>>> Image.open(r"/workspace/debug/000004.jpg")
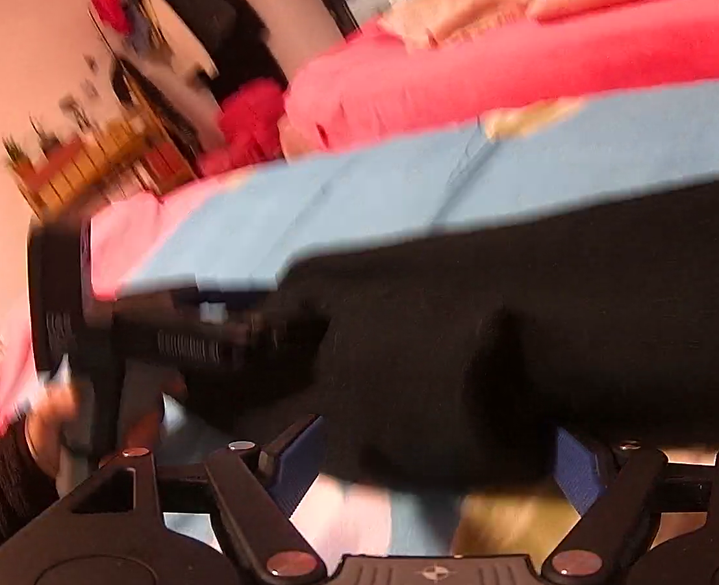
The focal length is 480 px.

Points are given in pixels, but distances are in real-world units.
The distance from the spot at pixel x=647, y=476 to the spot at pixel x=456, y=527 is 0.087 m.
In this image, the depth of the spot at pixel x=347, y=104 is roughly 1.256 m.
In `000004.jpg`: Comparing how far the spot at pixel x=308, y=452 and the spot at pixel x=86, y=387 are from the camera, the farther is the spot at pixel x=86, y=387.
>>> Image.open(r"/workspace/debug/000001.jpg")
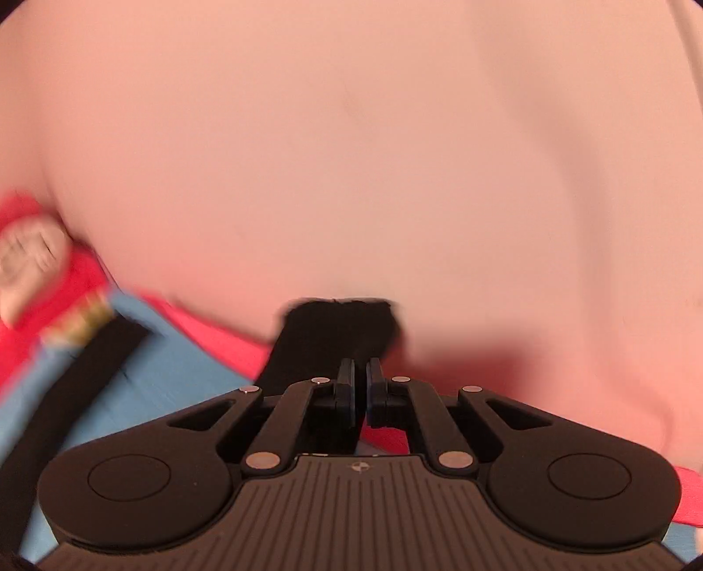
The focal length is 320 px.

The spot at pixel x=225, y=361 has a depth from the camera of 0.276 m.
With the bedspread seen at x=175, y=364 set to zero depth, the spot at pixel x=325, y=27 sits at -0.138 m.
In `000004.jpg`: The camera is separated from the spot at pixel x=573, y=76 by 0.771 m.
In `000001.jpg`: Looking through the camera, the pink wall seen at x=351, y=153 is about 0.170 m away.
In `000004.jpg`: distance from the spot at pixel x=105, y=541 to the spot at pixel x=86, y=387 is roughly 0.211 m
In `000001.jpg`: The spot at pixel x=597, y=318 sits 0.138 m from the camera.
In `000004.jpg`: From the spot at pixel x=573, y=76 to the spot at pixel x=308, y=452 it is 0.876 m.
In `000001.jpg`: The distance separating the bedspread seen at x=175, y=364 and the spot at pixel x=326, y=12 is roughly 0.291 m.
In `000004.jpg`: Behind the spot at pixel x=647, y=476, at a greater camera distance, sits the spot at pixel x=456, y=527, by 0.073 m.
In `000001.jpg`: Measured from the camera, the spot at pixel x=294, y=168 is 0.199 m away.
